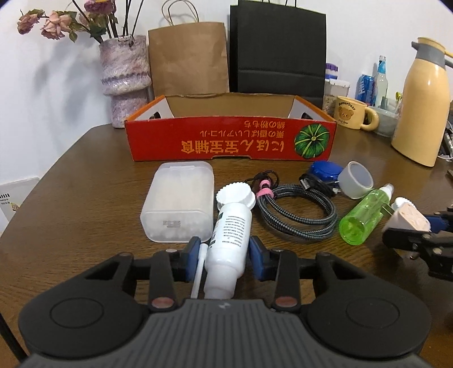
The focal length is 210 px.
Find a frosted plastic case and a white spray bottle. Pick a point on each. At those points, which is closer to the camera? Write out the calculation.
Frosted plastic case: at (180, 202), depth ≈ 18.3 cm
White spray bottle: at (231, 235), depth ≈ 13.9 cm
Depths: 13.9 < 18.3
Closer: white spray bottle
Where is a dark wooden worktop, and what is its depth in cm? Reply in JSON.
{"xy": [85, 181], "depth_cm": 28.3}
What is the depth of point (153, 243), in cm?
19.0
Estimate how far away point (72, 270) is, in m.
0.153
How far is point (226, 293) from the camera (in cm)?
11.5
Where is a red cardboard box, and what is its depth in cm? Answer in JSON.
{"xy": [231, 141], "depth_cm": 30.7}
